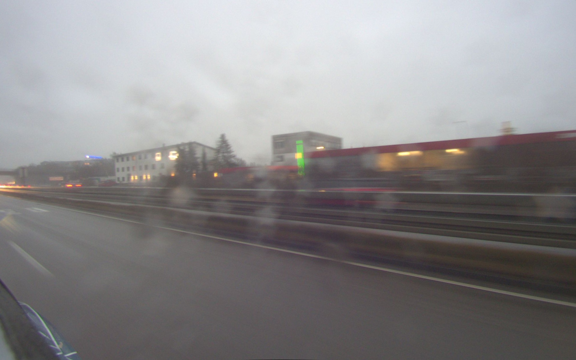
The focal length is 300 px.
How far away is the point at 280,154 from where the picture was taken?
74.0 metres

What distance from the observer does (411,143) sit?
1494 inches

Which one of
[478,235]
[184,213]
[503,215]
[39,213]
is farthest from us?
[39,213]

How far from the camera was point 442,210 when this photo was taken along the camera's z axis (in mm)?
5665

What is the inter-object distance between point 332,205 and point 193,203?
5279 mm

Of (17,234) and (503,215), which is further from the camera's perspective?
(17,234)

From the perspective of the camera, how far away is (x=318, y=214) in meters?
6.89

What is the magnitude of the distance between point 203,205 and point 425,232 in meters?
7.01

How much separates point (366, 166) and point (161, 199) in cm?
1410

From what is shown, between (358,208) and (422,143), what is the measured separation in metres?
34.2

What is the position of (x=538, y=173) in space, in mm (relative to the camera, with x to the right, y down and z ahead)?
(12874, -250, 15130)

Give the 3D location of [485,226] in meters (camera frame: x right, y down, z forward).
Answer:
(3.23, 0.73, 4.80)

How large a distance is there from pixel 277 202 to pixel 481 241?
4.82 metres

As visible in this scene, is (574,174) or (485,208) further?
(574,174)

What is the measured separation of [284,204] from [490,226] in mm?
4631

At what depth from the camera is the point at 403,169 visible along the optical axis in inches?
857

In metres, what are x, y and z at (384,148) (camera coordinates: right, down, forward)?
(13.56, -3.91, 40.07)

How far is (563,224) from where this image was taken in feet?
14.9

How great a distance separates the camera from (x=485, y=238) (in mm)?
4805

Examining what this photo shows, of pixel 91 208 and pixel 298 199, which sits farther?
pixel 91 208

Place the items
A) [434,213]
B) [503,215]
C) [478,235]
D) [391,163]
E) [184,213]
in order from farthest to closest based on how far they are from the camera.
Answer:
[391,163], [184,213], [434,213], [503,215], [478,235]

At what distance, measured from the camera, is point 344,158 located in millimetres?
23631

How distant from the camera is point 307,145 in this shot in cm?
6987
